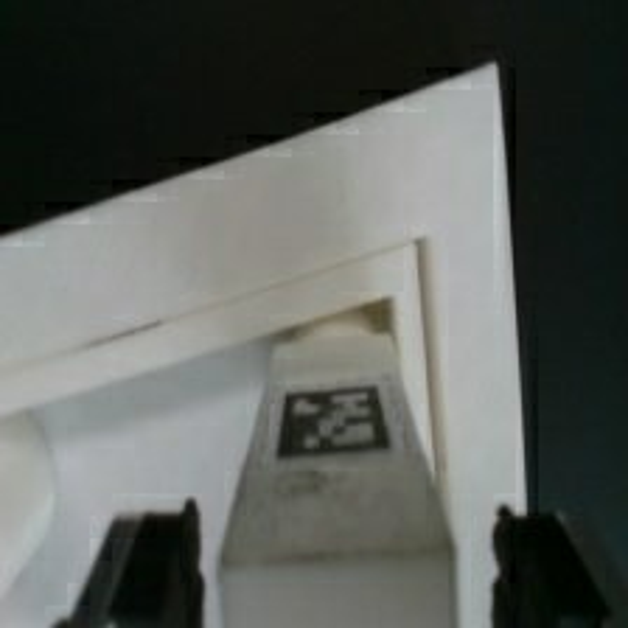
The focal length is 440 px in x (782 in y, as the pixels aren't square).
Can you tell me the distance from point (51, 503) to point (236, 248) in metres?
0.088

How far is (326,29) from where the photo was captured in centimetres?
13.4

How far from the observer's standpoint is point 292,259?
115 mm

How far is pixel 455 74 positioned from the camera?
13.4 centimetres

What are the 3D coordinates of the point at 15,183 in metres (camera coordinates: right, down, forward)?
(-0.097, -0.023, 0.142)

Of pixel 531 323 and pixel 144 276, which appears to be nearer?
pixel 144 276

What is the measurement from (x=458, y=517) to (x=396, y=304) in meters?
0.038

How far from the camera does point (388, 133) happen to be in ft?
0.362

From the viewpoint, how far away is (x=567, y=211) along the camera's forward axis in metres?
0.138

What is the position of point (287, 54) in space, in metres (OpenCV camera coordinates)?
(-0.010, -0.044, 0.135)

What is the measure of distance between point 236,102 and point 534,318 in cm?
10.2

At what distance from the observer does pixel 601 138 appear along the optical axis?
0.443 ft

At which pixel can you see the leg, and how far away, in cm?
[343, 435], 7.3 cm

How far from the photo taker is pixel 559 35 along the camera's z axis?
0.132m

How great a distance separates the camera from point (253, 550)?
6.2 centimetres

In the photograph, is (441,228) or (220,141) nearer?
(441,228)

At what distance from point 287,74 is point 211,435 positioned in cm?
7.1
